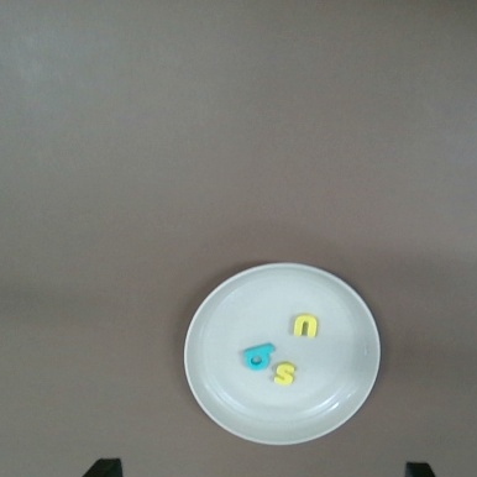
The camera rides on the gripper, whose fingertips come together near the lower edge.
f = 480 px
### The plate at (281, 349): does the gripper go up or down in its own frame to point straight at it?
Down

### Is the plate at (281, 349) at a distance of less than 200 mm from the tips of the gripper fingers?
No

